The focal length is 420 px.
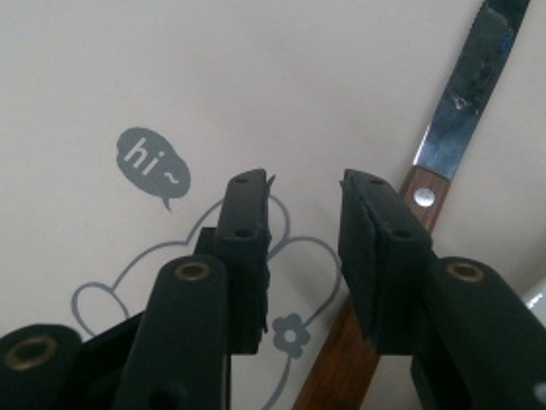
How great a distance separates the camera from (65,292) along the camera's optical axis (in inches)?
5.23

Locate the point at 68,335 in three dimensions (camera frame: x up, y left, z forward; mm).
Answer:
(-19, 30, 62)

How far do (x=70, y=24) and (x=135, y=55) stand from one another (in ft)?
0.10

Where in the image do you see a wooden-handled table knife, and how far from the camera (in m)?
[467,90], 0.139 m

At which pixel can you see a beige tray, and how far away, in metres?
(57, 63), 0.156 metres

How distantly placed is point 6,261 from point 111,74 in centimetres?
7.4

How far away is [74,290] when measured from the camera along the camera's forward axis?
0.13 meters

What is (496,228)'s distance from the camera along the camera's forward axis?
131 millimetres

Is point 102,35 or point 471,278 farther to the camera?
point 102,35

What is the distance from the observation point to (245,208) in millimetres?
87

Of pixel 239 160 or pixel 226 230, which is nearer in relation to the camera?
pixel 226 230

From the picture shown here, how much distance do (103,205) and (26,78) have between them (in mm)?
61

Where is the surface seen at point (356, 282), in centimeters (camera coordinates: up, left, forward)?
(-1.6, -1.8, 9.0)

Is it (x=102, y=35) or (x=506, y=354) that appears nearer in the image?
(x=506, y=354)

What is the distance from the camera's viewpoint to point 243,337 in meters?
0.08

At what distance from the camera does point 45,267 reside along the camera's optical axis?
135 millimetres

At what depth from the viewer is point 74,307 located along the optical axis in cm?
13.1

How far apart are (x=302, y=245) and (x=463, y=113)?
68 millimetres

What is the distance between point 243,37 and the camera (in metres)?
0.15
